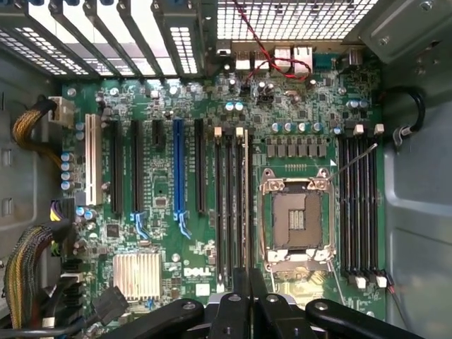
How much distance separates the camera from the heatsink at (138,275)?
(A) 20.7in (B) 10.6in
B
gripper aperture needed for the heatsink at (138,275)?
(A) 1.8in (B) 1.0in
A
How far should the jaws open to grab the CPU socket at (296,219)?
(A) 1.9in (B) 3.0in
B
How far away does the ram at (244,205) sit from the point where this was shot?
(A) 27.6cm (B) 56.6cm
A
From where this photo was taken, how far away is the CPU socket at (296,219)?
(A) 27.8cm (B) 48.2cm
A
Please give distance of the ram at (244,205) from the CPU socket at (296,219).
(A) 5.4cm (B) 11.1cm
A
